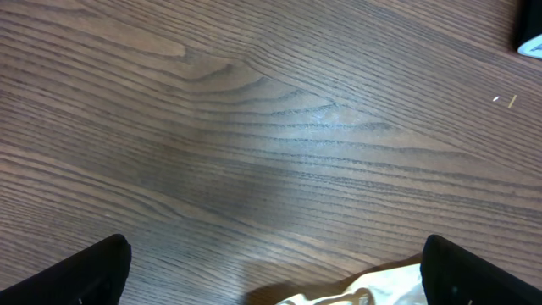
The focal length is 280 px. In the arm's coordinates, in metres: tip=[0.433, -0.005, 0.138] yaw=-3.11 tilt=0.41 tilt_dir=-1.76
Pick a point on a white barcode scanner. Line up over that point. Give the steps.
White barcode scanner: pixel (529, 43)
Spot straight below the gripper: (255, 182)
Gap right in the picture: about 0.231 m
Gap up in the picture: about 0.122 m
Picture right, in the arm's axes = (cos(yaw), sin(yaw)) = (cos(-3.11), sin(-3.11)) = (-1.000, -0.032)
Picture up, in the arm's axes = (-sin(yaw), cos(yaw)) = (0.032, -1.000)
Move = gap right * picture right + gap up * picture up = 0.231 * (-1.000, -0.032) + 0.122 * (0.032, -1.000) = (-0.227, -0.129) m
New position = tip + move = (0.433, -0.005) + (-0.227, -0.129) = (0.206, -0.134) m
Distance to move = sqrt((-0.227)^2 + (-0.129)^2) = 0.261 m
Already lined up (within 0.02 m)? 0.261 >= 0.02, so no
